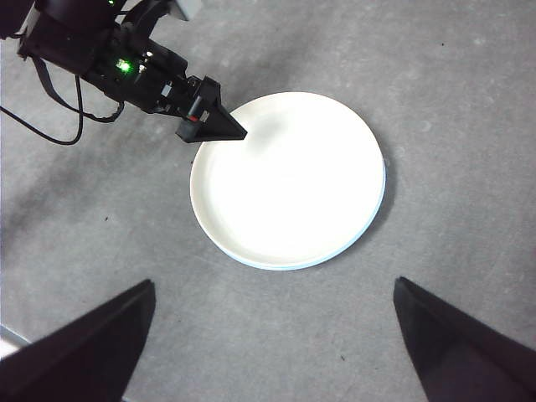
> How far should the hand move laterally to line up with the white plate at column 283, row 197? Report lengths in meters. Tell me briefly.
Just about 0.01 meters to the right.
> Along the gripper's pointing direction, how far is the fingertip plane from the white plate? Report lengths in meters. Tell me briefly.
Close to 0.28 meters.
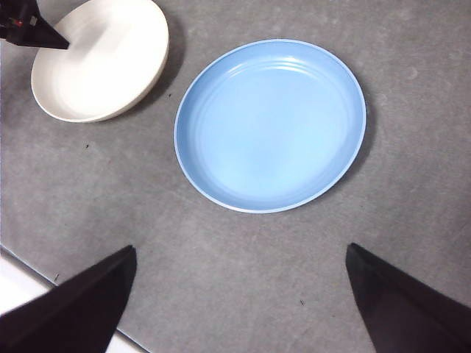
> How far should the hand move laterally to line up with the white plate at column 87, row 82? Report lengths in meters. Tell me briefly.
Just about 0.20 meters to the left.
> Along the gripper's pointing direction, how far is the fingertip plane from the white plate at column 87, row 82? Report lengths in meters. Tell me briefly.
Close to 0.35 meters.
